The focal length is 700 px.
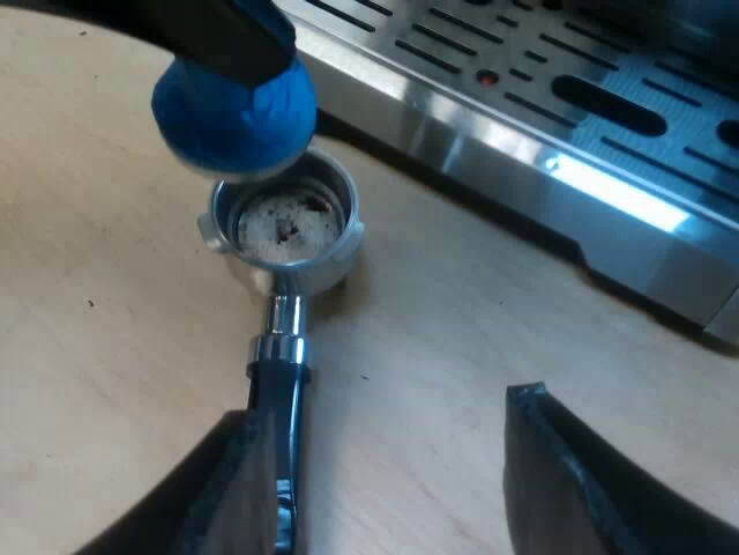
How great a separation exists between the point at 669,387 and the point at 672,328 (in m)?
0.03

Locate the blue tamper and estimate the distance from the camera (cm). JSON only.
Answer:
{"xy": [237, 110], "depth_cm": 20.8}

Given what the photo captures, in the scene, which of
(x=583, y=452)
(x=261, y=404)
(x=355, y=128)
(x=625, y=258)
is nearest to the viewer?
(x=583, y=452)

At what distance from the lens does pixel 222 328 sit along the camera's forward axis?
32.1cm

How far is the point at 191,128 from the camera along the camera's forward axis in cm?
21.5

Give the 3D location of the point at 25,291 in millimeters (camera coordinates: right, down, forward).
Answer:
(-163, 1, 327)

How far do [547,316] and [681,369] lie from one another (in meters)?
0.06

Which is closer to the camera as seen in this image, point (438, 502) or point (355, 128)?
point (438, 502)

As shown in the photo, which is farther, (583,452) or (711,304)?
(711,304)

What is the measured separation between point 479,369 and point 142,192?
0.629ft

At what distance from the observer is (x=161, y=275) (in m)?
0.34

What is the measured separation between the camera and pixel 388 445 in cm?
29.5

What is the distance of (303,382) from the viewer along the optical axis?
276 millimetres

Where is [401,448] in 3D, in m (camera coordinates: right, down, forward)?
(0.009, 0.066, 0.294)

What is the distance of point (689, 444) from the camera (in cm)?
30.1

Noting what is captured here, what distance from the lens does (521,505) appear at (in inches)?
4.62

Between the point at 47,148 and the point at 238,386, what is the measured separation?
176 mm

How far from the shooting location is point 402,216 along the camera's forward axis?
36.0cm
